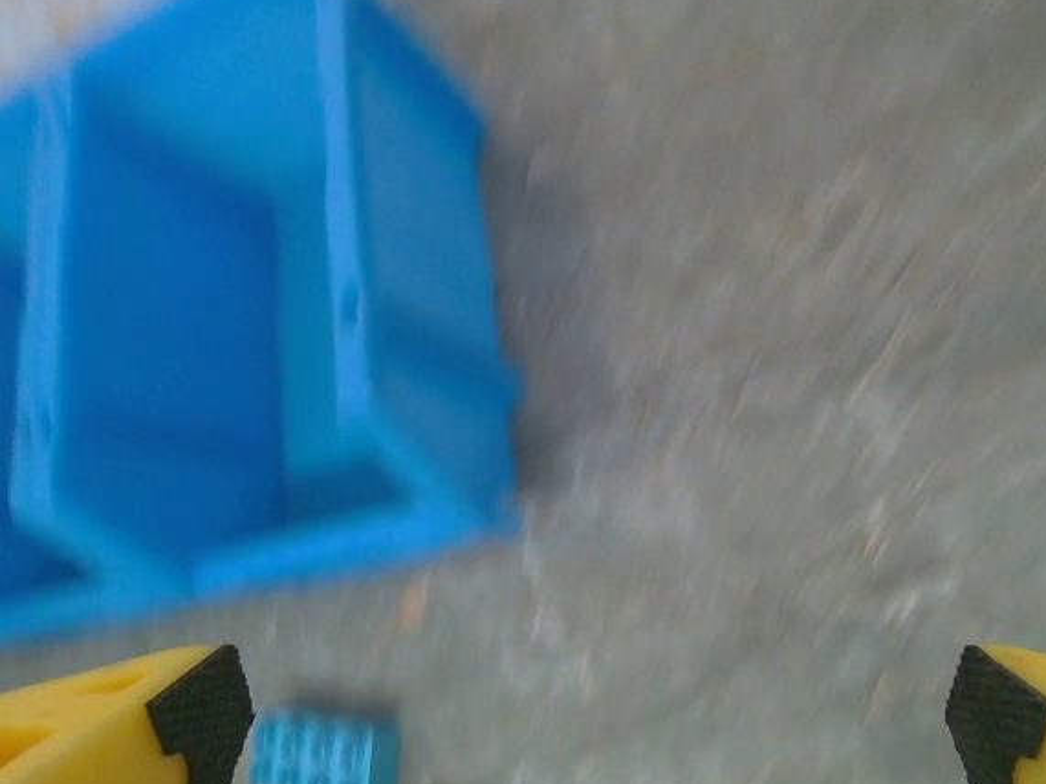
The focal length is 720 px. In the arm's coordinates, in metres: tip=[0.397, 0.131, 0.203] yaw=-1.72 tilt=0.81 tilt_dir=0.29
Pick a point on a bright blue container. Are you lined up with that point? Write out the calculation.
Bright blue container: at (266, 385)
Where the gripper would land if lowered straight down: (805, 626)
Error right in the image ~ -0.251 m
Error up in the image ~ 0.113 m
Image right, in the arm's axes = (cos(yaw), sin(yaw)) = (cos(-1.72), sin(-1.72)) = (-0.149, -0.989)
Image up, in the arm's axes = (-sin(yaw), cos(yaw)) = (0.989, -0.149)
Move = error right * image right + error up * image up = -0.251 * (-0.149, -0.989) + 0.113 * (0.989, -0.149) = (0.149, 0.231) m
New position = tip + move = (0.397, 0.131) + (0.149, 0.231) = (0.546, 0.362) m
Length of the move = sqrt(0.149**2 + 0.231**2) = 0.275 m
Lined up (within 0.02 m)? 0.275 >= 0.02, so no
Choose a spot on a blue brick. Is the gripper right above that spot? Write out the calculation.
Blue brick: at (323, 762)
Where the gripper would land if lowered straight down: (805, 626)
Error right in the image ~ -0.195 m
Error up in the image ~ -0.058 m
Image right, in the arm's axes = (cos(yaw), sin(yaw)) = (cos(-1.72), sin(-1.72)) = (-0.149, -0.989)
Image up, in the arm's axes = (-sin(yaw), cos(yaw)) = (0.989, -0.149)
Move = error right * image right + error up * image up = -0.195 * (-0.149, -0.989) + (-0.058) * (0.989, -0.149) = (-0.028, 0.201) m
New position = tip + move = (0.397, 0.131) + (-0.028, 0.201) = (0.369, 0.332) m
Length of the move = sqrt((-0.028)**2 + 0.201**2) = 0.203 m
Lined up (within 0.02 m)? 0.203 >= 0.02, so no
